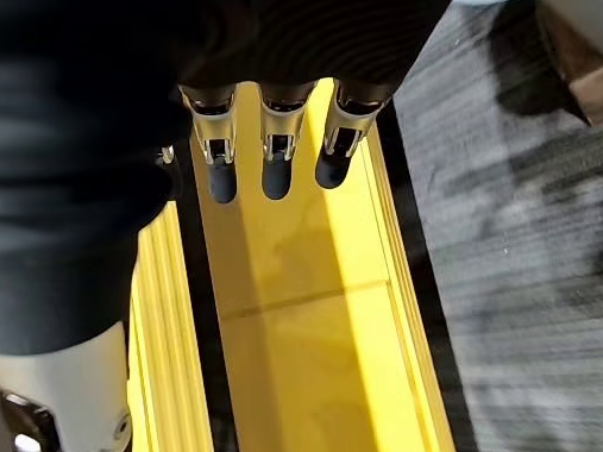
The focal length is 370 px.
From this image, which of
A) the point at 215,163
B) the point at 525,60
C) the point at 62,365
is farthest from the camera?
the point at 525,60

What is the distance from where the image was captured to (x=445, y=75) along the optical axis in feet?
2.249

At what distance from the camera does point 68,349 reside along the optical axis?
6.2 cm

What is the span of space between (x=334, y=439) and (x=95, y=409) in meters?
0.537

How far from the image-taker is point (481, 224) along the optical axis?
65.7 cm

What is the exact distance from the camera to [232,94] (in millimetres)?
126

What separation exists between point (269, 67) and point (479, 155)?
0.645m

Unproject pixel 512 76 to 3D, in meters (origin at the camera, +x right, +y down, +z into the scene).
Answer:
(0.312, -0.221, 0.621)

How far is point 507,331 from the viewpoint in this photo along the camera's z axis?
2.082ft

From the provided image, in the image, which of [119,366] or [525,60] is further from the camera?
[525,60]

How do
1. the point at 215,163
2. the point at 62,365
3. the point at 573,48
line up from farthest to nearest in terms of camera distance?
the point at 573,48
the point at 215,163
the point at 62,365

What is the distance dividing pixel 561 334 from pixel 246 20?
67.5 cm

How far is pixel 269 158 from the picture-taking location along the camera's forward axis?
0.170m

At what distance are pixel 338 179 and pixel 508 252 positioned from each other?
564 mm

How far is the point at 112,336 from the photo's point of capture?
0.068 meters

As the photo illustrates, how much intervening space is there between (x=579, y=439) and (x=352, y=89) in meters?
0.699

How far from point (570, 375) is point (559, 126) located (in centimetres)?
35.9

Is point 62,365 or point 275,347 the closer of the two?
point 62,365

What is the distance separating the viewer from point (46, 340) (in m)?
0.059

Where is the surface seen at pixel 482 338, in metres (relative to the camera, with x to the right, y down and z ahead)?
(0.305, 0.193, 0.660)

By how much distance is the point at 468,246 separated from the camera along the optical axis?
67.2cm

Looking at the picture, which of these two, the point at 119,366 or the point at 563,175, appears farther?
the point at 563,175

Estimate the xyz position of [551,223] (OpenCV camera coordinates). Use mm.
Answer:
(361, -2, 591)
